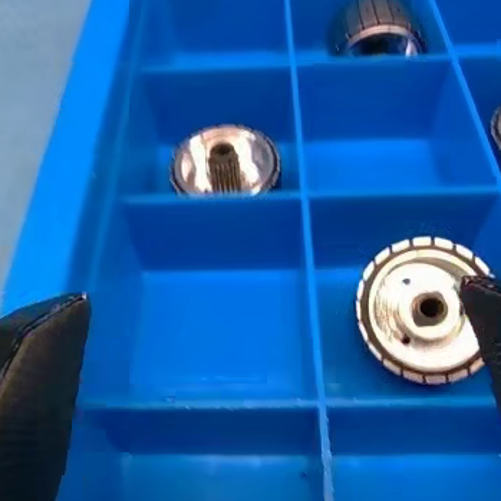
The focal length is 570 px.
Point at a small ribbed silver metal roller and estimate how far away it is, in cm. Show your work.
Location: (372, 25)
Opposite edges: (332, 25), (414, 25)
Apparent size = 414 - 332 = 82 px
True size ~ 3.1 cm
Distance from the camera = focal length * true size / apparent size = 570 * 3.1 / 82 = 21.5 cm
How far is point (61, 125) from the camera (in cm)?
16.0
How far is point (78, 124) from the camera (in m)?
0.16
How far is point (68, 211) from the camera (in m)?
0.14
